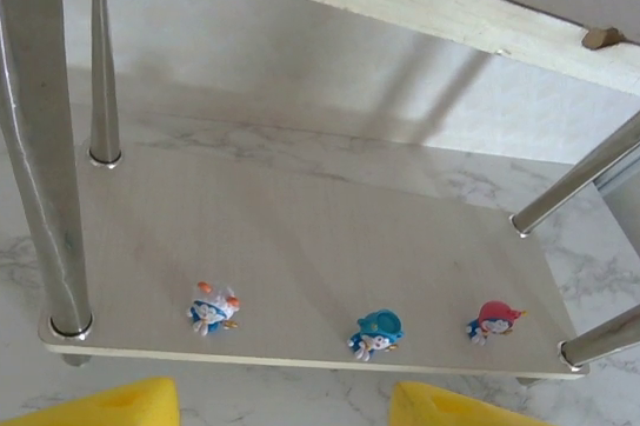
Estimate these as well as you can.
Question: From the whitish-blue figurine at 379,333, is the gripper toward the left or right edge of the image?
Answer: left

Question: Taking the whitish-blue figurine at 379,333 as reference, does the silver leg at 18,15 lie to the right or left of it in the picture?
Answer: left

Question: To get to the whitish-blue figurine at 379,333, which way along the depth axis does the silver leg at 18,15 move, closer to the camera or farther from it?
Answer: farther

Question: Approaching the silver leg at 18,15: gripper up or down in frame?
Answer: up

